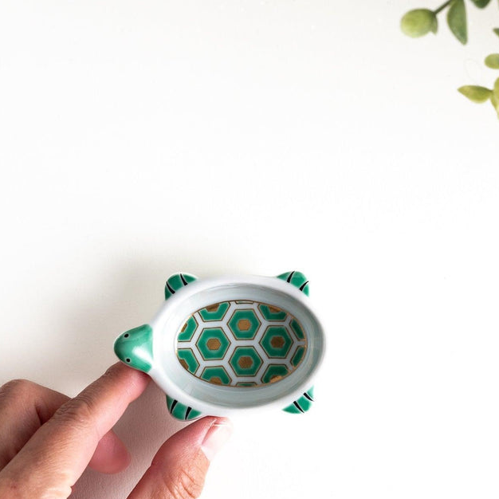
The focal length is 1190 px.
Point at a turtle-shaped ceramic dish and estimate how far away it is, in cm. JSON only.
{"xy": [229, 344], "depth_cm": 44.8}
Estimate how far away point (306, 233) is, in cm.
45.9
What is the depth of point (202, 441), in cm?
43.2
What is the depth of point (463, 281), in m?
0.458
